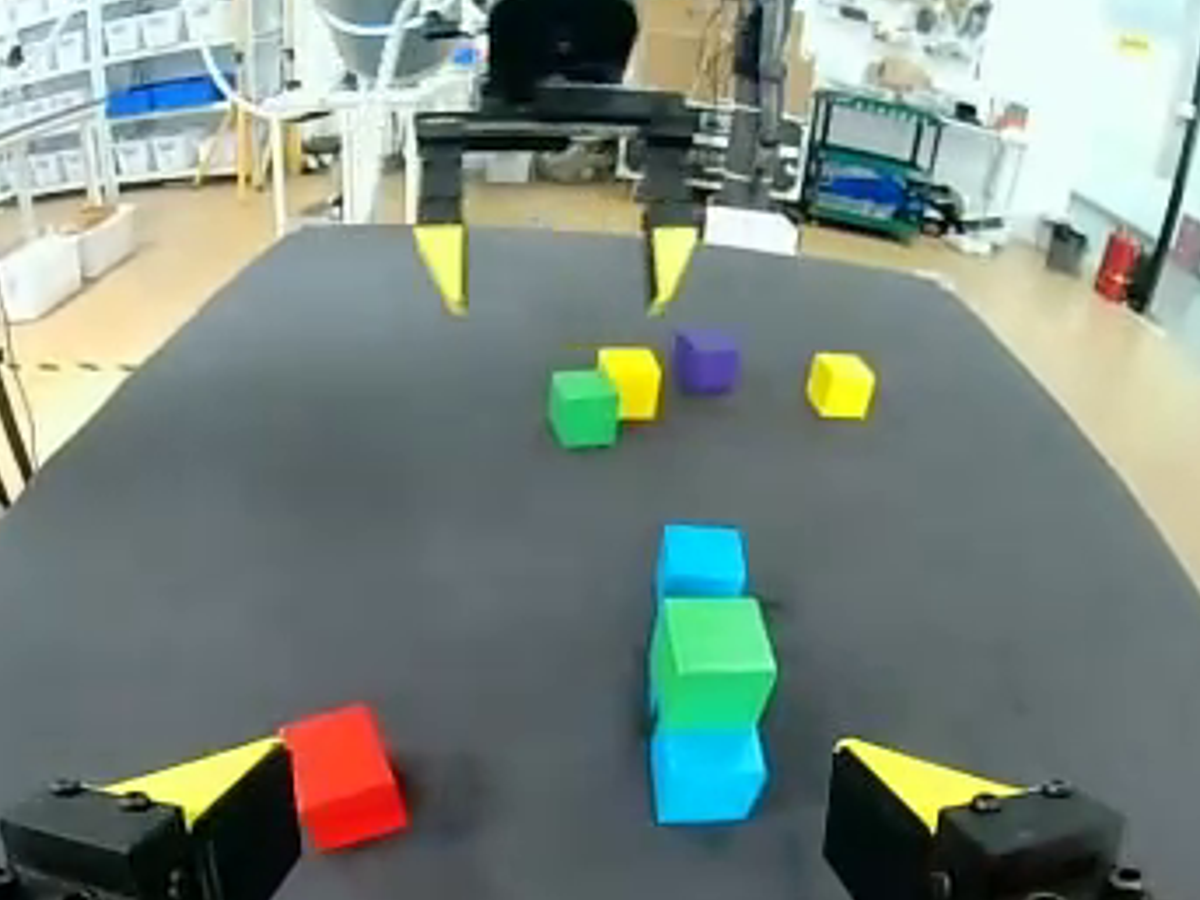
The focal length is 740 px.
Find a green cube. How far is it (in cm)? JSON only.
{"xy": [711, 656], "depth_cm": 20.4}
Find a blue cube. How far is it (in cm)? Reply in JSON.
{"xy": [711, 779], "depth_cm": 20.8}
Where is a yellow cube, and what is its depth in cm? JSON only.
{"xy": [841, 379], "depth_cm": 43.1}
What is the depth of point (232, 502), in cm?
33.3
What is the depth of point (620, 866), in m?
0.21
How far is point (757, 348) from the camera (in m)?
0.52
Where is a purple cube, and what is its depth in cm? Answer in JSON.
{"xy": [701, 351], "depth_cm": 43.7}
